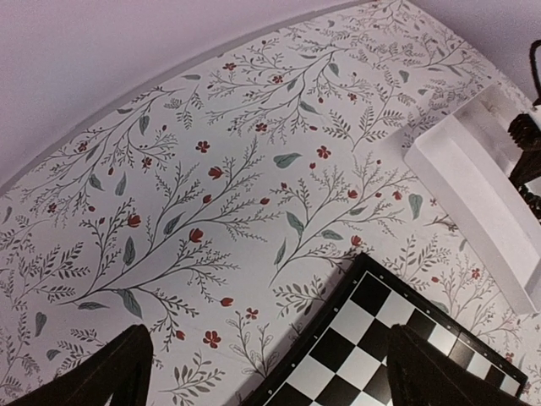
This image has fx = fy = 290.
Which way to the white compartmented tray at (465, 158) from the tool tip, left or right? right
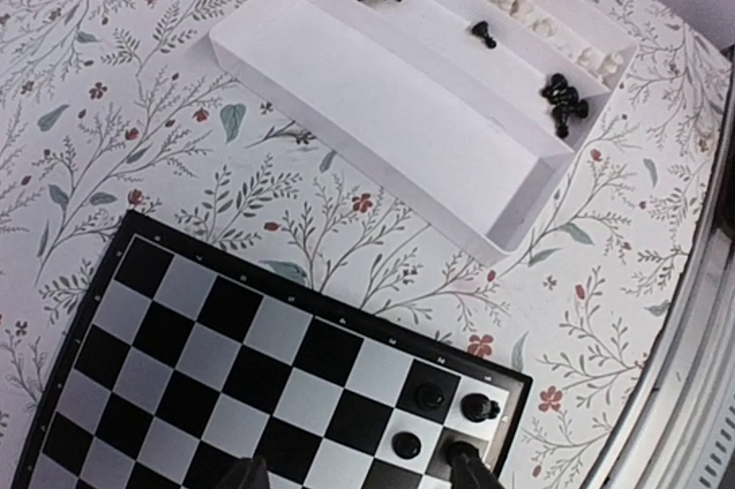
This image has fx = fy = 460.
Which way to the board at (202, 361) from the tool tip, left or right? left
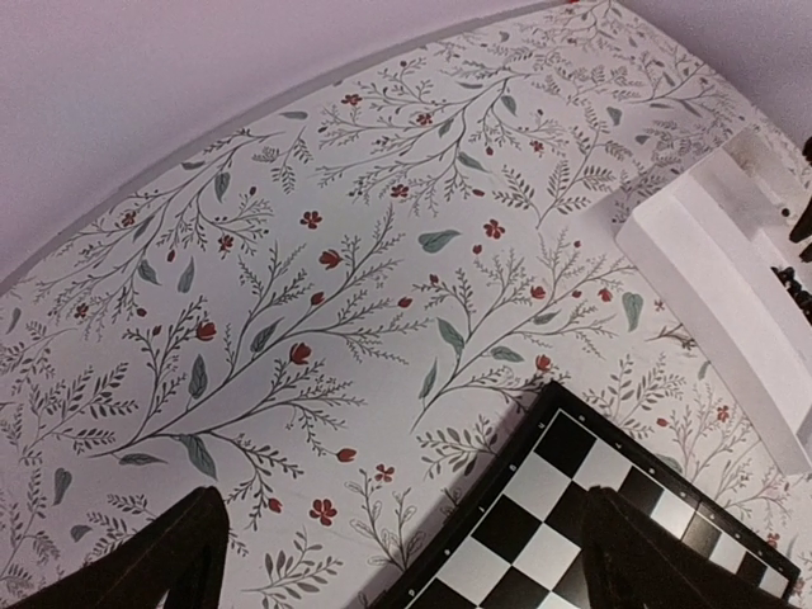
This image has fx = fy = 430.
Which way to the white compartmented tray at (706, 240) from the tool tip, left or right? right
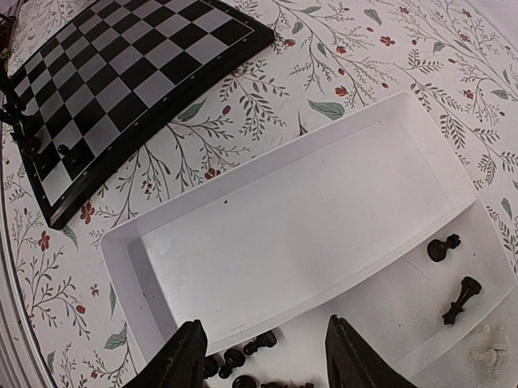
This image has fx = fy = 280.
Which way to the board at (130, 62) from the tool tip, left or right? left
